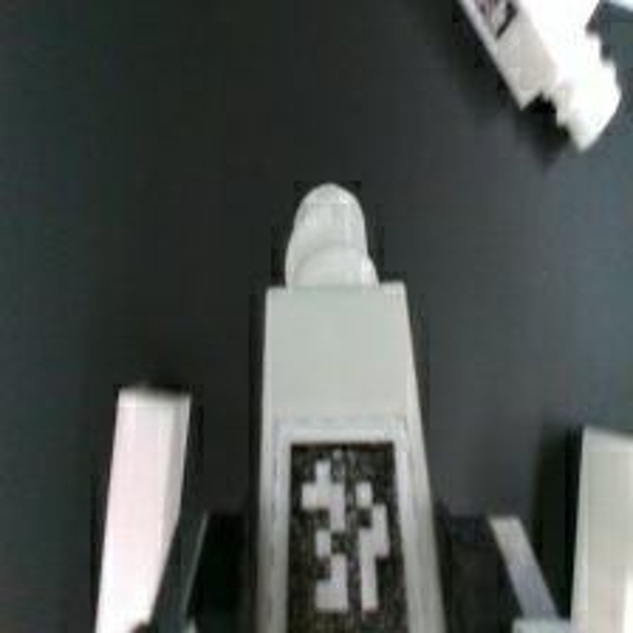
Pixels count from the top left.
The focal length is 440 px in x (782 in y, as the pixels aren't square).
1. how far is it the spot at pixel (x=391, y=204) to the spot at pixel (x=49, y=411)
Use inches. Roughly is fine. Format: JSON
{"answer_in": 6}
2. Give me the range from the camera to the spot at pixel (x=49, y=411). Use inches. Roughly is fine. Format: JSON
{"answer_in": 8}
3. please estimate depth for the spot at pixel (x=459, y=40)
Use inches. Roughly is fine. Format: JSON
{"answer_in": 8}
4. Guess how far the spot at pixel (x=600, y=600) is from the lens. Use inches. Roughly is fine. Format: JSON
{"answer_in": 8}
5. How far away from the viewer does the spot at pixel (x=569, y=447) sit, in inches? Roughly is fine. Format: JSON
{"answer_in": 8}
